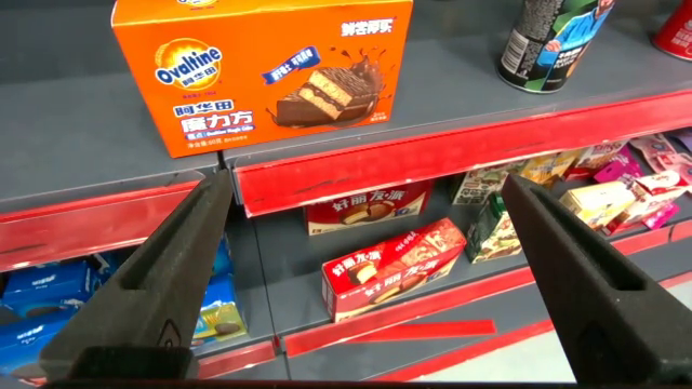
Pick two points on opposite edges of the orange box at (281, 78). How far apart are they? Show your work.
Real size ≈ 18.0 cm
Edges: (134, 78), (397, 78)
Size in pixels = 397 − 134 = 263 px
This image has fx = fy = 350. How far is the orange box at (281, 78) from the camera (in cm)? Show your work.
Depth = focal length × real size ÷ size in pixels = 350 × 18.0 ÷ 263 = 24.0 cm
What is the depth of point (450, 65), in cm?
36.7
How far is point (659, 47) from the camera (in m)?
0.41
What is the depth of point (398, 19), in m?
0.24
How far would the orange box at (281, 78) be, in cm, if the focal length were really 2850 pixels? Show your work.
Depth = focal length × real size ÷ size in pixels = 2850 × 18.0 ÷ 263 = 195.1 cm
